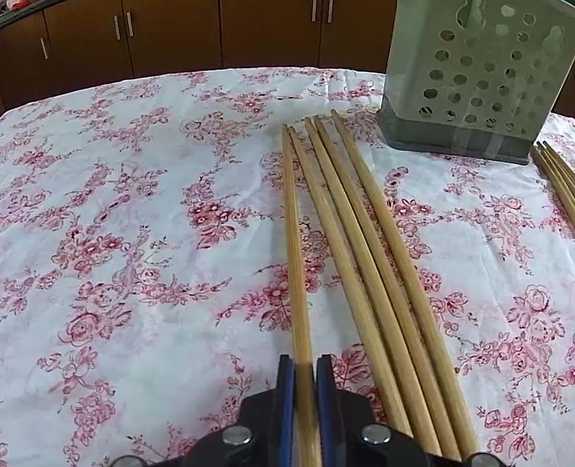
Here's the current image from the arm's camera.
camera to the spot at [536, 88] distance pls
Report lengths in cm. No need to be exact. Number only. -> 19
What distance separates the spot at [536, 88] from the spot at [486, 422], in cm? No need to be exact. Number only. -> 22
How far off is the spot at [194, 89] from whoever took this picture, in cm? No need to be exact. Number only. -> 30
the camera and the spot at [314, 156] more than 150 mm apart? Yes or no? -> yes
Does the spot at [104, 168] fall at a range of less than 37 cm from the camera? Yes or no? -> yes
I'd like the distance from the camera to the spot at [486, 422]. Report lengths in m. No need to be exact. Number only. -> 0.10
